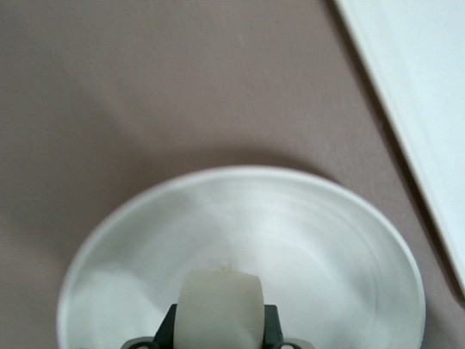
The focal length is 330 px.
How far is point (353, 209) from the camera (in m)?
0.17
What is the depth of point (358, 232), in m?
0.18
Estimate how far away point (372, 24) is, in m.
0.15
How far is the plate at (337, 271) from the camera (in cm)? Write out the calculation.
True span ≈ 18.9 cm
Edge pixels: (77, 254), (420, 281)
Span in the image = √((420 − 77)² + (281 − 254)²) = 344 px
Distance = focal length × true span ÷ span in the image = 330 × 18.9 ÷ 344 = 18.1 cm
